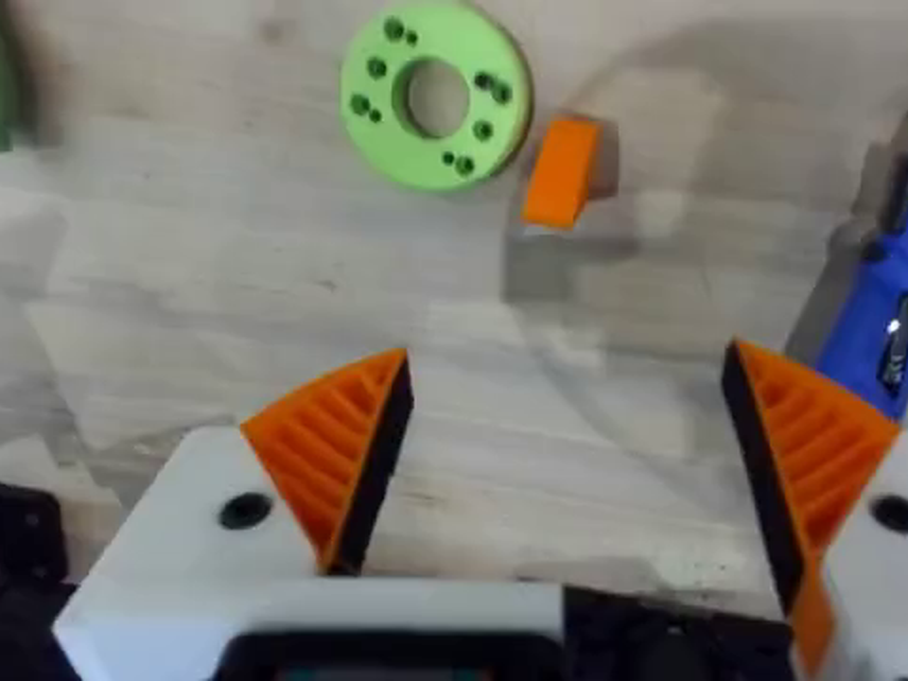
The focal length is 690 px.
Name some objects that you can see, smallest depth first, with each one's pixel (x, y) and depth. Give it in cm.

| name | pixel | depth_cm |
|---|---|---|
| orange block | [558, 188] | 27.0 |
| green plastic ring | [375, 70] | 33.0 |

